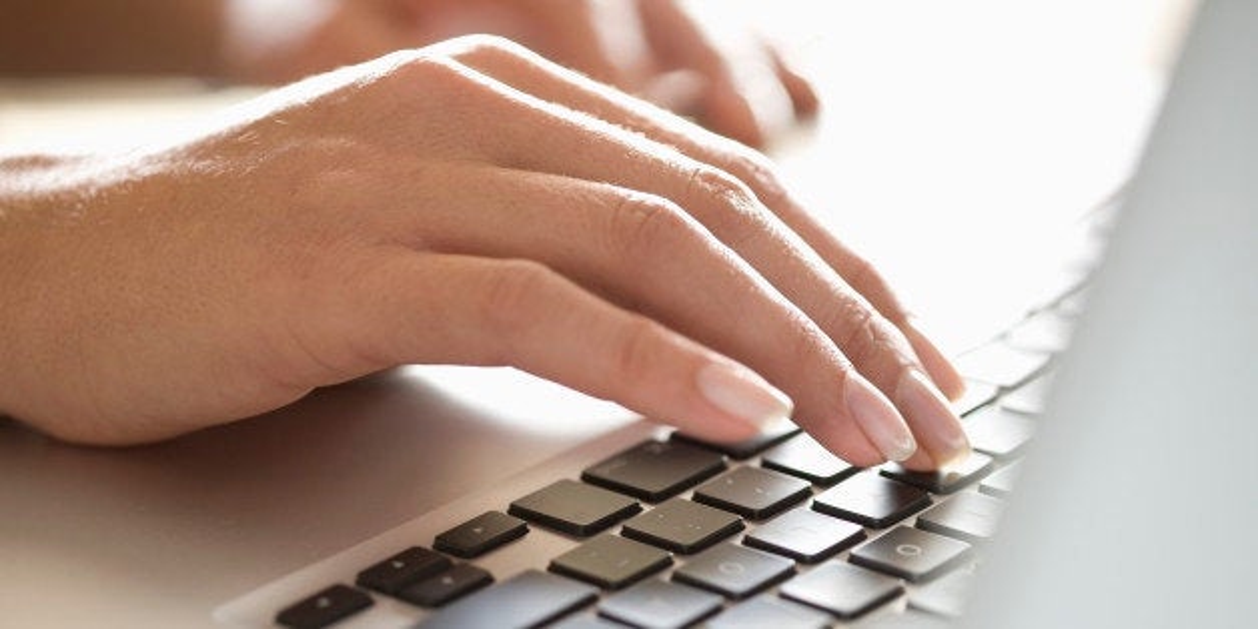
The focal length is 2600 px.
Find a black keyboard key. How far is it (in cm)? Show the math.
Pixel: (656, 469)
Endpoints: (581, 477), (724, 461)
Size in pixels = √((724 − 581)² + (477 − 461)²) = 144 px
Real size ≈ 2.1 cm
Depth = focal length × real size ÷ size in pixels = 2600 × 2.1 ÷ 144 = 37.9 cm
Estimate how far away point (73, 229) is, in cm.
41.2
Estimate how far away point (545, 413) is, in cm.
41.3
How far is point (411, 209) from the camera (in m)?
0.40
